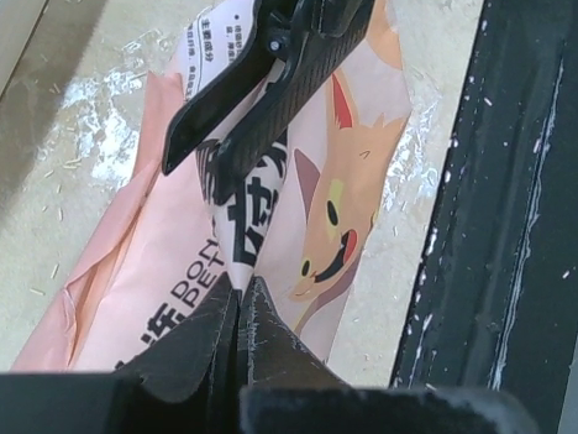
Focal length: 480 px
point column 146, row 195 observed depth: 0.191 m
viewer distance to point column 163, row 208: 0.183 m
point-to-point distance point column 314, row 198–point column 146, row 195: 0.068 m
